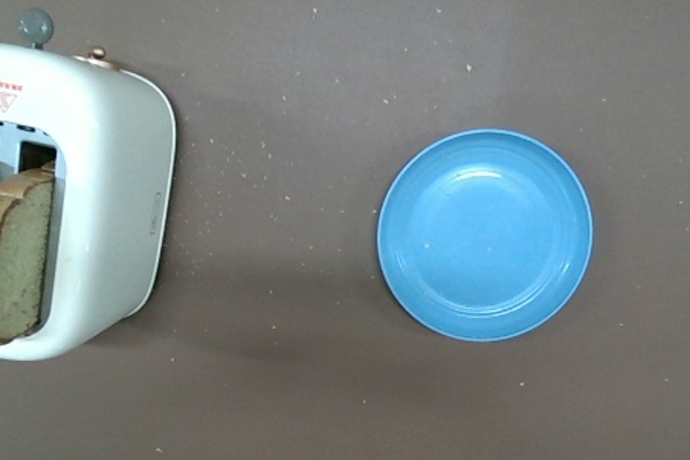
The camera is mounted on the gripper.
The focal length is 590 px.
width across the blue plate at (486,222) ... 19.9 centimetres
